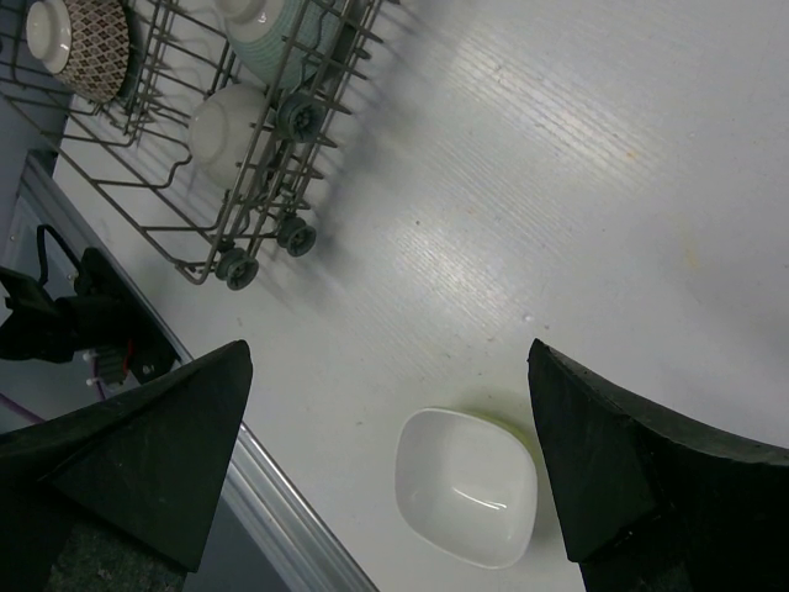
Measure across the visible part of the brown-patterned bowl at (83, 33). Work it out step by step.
Real size ≈ 9.6 cm
Edge pixels: (31, 51), (128, 51)
Size in pixels = 128 - 31 = 97 px
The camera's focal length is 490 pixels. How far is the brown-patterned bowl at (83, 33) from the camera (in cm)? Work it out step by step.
Distance from the camera = focal length × real size / size in pixels = 490 × 9.6 / 97 = 48.5 cm
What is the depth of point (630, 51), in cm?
29.0
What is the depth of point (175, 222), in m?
0.523
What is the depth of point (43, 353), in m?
0.487
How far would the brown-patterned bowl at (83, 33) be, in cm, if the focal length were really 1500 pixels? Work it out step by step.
Distance from the camera = focal length × real size / size in pixels = 1500 × 9.6 / 97 = 148.5 cm
